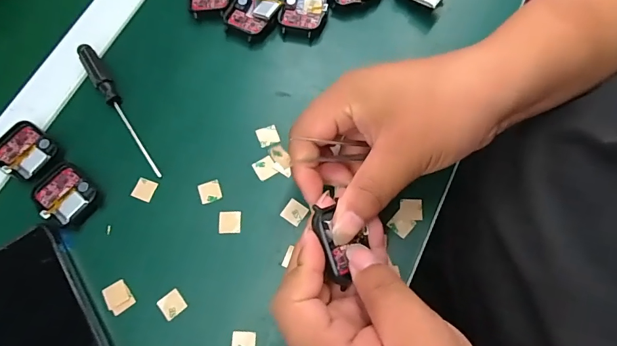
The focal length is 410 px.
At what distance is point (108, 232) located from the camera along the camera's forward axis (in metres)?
0.293

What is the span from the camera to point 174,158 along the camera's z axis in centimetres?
31.1

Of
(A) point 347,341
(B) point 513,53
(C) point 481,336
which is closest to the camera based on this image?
(A) point 347,341

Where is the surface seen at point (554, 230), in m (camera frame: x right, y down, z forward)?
(0.138, 0.033, 0.231)

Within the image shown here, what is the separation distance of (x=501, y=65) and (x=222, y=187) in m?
0.198

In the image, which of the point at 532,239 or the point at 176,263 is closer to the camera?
the point at 532,239

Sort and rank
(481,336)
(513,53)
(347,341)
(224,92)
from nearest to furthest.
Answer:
(347,341) < (513,53) < (481,336) < (224,92)

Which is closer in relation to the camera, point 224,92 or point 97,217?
point 97,217

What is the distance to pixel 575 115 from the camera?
24.3cm

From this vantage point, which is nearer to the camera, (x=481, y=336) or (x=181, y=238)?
(x=481, y=336)

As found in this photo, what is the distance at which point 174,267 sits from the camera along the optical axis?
0.283 metres

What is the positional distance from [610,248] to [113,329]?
29.6 centimetres

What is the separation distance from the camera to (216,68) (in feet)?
1.109

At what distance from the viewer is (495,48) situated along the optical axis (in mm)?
232

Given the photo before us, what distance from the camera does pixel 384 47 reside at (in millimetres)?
347

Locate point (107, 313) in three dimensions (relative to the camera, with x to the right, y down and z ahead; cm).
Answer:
(-13.4, 9.4, 27.4)

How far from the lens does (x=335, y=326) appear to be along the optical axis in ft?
0.657

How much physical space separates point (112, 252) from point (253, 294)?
0.343 ft

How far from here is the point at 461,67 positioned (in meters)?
0.230

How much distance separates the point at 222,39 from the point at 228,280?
19.9cm

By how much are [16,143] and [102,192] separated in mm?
80

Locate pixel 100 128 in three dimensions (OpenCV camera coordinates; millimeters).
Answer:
(-160, -35, 316)
